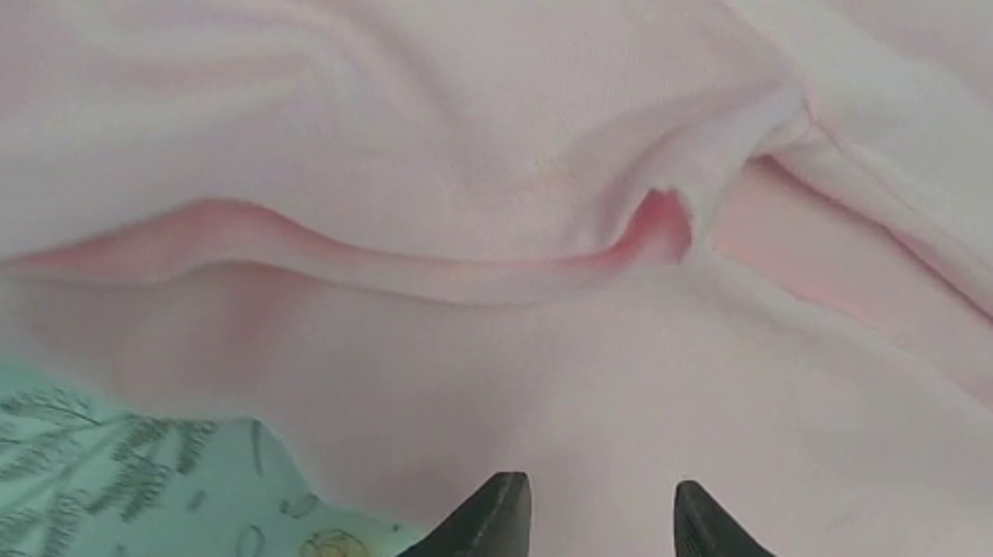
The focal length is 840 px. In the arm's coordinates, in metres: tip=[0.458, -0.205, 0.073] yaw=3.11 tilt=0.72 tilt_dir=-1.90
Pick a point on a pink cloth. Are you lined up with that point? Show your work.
Pink cloth: pixel (862, 205)
Going straight down, the gripper lands at: (544, 431)
Gap right in the picture ≈ 0.083 m
Gap up in the picture ≈ 0.054 m
Picture right, in the arm's axes = (cos(yaw), sin(yaw)) = (cos(3.11), sin(3.11)) = (-1.000, 0.032)
Picture up, in the arm's axes = (-sin(yaw), cos(yaw)) = (-0.032, -1.000)
Move = gap right * picture right + gap up * picture up = 0.083 * (-1.000, 0.032) + 0.054 * (-0.032, -1.000) = (-0.085, -0.051) m
Target = tip + move = (0.458, -0.205) + (-0.085, -0.051) = (0.373, -0.256) m
Distance to move = sqrt((-0.085)^2 + (-0.051)^2) = 0.099 m
Lined up (within 0.02 m)? 0.099 >= 0.02, so no
